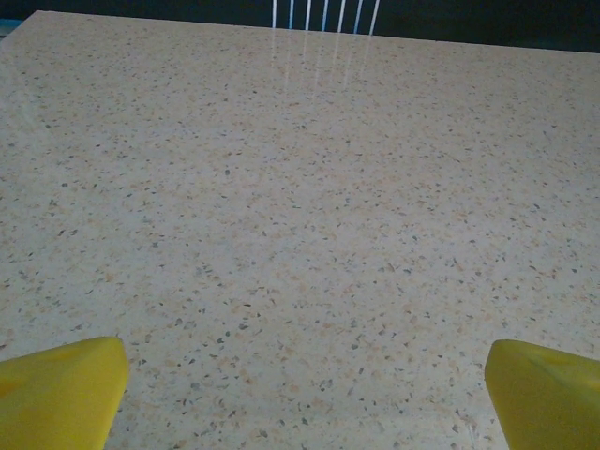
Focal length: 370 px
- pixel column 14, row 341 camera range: 16.0 centimeters
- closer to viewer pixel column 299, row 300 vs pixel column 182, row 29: pixel column 299, row 300
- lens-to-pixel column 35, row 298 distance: 17.4 centimeters
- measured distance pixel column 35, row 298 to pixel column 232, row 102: 19.9 centimeters
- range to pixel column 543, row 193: 25.8 centimeters
